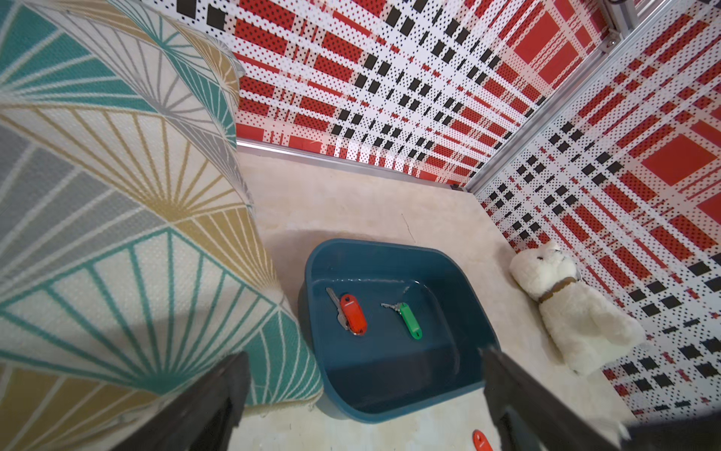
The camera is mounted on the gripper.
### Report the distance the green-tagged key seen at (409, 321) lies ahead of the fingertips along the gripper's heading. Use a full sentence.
Measured along the approach axis, the fingertips are short of the green-tagged key seen at (409, 321) by 0.19 meters.

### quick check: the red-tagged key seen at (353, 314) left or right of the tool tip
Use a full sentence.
The side of the gripper that the red-tagged key seen at (353, 314) is on is the left.

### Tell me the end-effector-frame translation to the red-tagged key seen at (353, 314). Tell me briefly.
Move 0.01 meters left, 0.14 meters down and 0.17 meters forward.

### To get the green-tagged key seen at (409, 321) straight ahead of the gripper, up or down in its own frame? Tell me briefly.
Shift down.

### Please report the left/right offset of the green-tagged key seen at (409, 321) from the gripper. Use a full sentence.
The sideways correction needed to align the end effector with the green-tagged key seen at (409, 321) is 0.06 meters right.

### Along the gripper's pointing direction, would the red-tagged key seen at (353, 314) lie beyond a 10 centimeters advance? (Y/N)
Y

